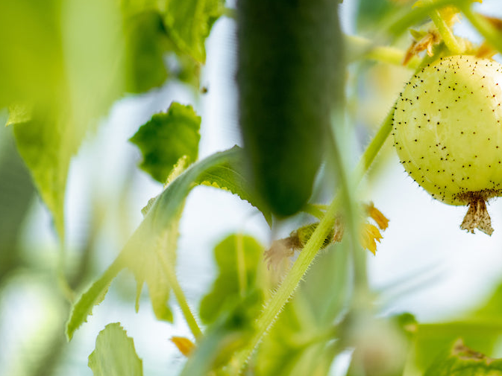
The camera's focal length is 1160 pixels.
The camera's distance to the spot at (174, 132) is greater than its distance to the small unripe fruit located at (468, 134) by 5 inches.
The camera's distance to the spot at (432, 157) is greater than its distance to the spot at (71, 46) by 7 inches.
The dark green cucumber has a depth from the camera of 14 inches.
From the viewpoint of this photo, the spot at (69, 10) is 13 inches away.
